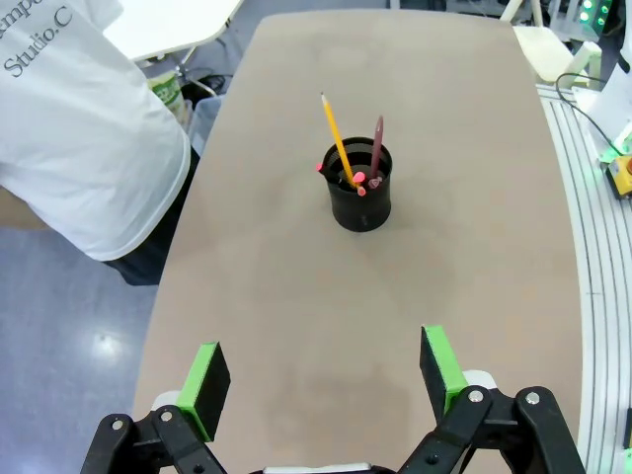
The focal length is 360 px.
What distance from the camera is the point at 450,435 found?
8.2 centimetres

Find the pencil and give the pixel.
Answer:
(338, 143)

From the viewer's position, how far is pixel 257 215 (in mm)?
524

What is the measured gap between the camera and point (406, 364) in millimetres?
405

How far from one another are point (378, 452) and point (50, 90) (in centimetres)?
63.5

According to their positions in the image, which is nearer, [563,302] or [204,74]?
[563,302]

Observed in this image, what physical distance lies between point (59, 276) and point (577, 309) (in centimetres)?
231.7

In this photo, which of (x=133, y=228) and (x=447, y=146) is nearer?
(x=447, y=146)

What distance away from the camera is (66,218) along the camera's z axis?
49.6cm

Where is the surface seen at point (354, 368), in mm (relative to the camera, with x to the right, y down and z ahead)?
(43, 151, 414)

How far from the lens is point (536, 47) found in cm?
86.6

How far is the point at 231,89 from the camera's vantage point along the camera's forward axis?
2.153 ft

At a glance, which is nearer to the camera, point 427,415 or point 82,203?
point 427,415

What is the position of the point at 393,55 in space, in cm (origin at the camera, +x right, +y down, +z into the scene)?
(14.8, -36.8, 62.7)

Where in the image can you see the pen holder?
(361, 211)

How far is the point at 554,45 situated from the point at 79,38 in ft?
4.185

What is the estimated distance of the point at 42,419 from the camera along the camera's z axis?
4.570 ft

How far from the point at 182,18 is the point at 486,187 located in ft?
3.127

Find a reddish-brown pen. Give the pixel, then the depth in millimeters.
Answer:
[377,147], 371 millimeters

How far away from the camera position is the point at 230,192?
21.64 inches
